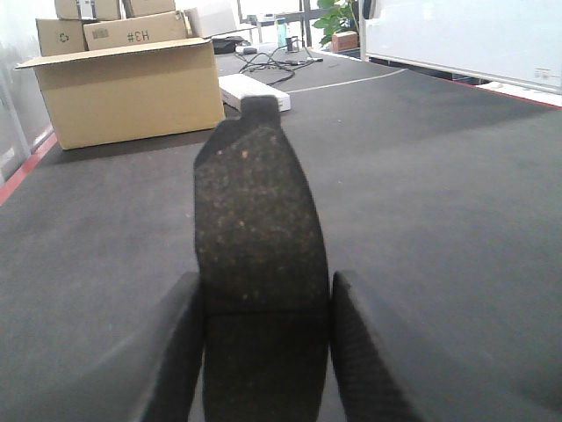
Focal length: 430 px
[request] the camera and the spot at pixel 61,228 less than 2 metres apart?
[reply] Yes
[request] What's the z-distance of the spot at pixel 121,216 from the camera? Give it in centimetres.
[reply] About 75.0 centimetres
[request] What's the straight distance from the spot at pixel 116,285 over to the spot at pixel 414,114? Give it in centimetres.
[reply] About 85.0 centimetres
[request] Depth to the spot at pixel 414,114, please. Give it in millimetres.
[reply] About 1110 millimetres
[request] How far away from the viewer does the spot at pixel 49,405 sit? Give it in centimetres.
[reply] About 6.7 centimetres
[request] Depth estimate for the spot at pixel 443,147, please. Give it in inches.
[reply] About 34.3 inches
